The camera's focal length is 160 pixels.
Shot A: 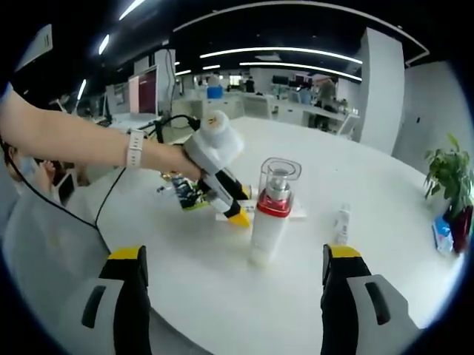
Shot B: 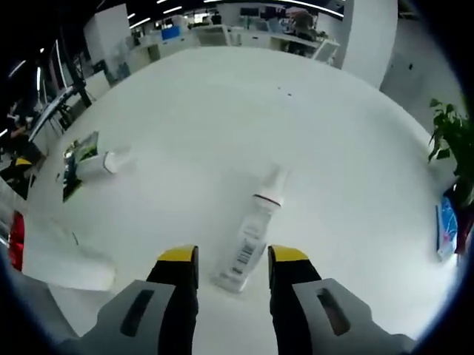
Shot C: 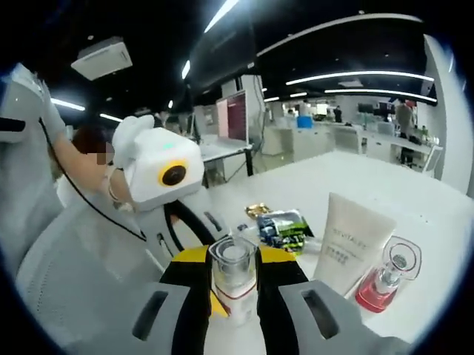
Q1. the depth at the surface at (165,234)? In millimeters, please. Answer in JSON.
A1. {"estimate_mm": 132}

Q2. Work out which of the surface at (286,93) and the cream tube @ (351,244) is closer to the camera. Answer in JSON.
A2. {"estimate": "cream tube @ (351,244)"}

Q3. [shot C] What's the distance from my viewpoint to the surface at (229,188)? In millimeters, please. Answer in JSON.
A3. {"estimate_mm": 597}

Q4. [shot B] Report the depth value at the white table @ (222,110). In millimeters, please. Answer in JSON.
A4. {"estimate_mm": 256}

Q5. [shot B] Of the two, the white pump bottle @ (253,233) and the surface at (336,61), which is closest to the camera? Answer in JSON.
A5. {"estimate": "white pump bottle @ (253,233)"}

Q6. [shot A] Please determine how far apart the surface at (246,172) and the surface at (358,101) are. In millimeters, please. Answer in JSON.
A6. {"estimate_mm": 5714}

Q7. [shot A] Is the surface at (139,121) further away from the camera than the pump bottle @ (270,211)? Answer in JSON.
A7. {"estimate": true}

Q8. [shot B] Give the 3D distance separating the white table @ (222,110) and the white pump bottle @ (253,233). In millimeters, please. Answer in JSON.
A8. {"estimate_mm": 217}

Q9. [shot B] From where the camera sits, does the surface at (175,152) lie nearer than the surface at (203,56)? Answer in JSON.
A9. {"estimate": true}

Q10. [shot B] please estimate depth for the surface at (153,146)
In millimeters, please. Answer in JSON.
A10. {"estimate_mm": 213}

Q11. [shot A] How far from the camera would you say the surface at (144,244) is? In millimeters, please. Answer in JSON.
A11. {"estimate_mm": 244}

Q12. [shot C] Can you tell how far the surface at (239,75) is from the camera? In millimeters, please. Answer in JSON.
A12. {"estimate_mm": 503}

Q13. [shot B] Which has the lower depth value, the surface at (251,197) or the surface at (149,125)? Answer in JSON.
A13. {"estimate": "surface at (251,197)"}

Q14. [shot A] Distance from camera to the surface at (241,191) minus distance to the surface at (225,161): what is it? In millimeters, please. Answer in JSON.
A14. {"estimate_mm": 102}

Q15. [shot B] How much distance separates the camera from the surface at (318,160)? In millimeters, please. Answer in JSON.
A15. {"estimate_mm": 193}

